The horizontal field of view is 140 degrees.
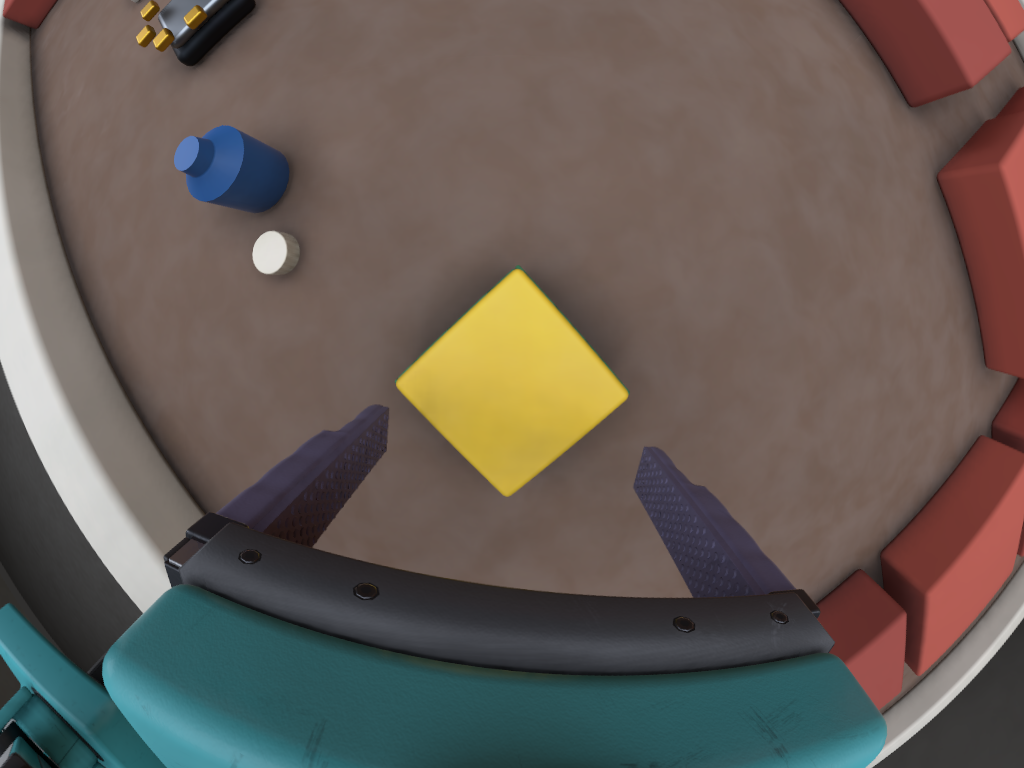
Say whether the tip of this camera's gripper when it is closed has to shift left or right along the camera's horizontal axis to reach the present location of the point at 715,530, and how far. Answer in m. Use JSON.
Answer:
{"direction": "right", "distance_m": 0.067}

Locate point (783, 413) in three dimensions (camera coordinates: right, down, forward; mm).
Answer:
(228, 25, 300)

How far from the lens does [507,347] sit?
0.228m

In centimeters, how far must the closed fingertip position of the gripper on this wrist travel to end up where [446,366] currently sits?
6.2

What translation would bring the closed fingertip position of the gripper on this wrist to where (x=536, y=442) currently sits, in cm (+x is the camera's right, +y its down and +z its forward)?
(1.3, 0.1, 3.4)

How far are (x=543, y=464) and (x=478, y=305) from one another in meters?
0.099

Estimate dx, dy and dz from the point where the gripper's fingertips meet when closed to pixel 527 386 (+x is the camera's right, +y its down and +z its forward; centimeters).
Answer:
(0.7, -3.2, 2.7)

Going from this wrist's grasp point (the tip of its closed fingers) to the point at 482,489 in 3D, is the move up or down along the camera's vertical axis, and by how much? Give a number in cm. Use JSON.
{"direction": "down", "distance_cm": 4.9}

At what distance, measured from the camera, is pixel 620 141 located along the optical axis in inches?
10.15

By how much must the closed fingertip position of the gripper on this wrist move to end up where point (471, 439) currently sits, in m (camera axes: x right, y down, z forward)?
(-0.025, -0.001, 0.034)

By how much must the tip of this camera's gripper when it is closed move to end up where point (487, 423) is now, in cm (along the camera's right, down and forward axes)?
(-1.5, -1.0, 3.2)

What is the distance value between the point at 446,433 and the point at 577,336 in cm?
9.3

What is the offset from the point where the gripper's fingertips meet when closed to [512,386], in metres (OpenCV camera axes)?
(-0.001, -0.032, 0.027)

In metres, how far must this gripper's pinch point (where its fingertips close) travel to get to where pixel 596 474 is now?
0.129

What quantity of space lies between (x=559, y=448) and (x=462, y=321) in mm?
91

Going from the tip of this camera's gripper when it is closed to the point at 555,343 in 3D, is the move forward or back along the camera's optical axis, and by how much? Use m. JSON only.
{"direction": "forward", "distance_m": 0.022}

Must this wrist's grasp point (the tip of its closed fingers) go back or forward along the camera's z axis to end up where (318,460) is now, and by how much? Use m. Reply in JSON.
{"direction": "back", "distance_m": 0.076}

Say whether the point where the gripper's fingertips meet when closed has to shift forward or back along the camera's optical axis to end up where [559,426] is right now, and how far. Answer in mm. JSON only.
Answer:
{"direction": "forward", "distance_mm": 32}

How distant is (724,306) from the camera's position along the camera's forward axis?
0.282 meters

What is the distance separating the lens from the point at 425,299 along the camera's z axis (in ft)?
0.934
